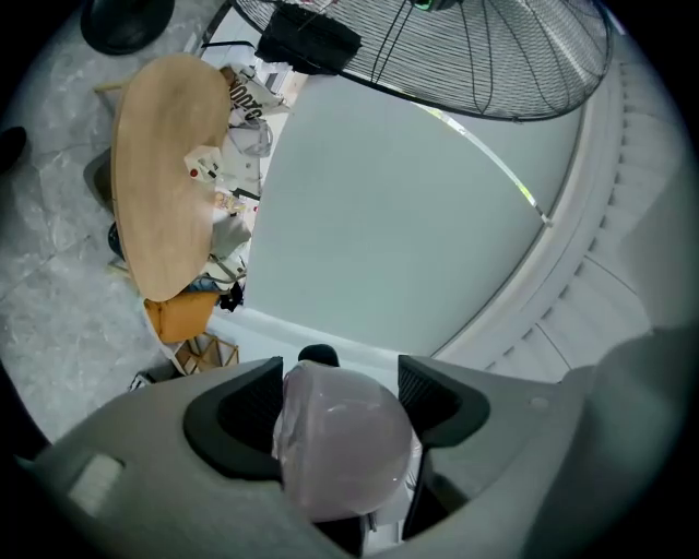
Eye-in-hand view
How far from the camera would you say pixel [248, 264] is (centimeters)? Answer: Its depth is about 106.9 cm.
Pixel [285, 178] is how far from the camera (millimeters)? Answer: Around 820 mm.
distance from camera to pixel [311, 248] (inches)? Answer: That's 40.2 in.
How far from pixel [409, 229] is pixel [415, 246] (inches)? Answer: Roughly 4.7 in in a straight line.
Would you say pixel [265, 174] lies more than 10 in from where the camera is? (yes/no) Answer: yes
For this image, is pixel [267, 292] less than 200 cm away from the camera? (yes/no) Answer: yes
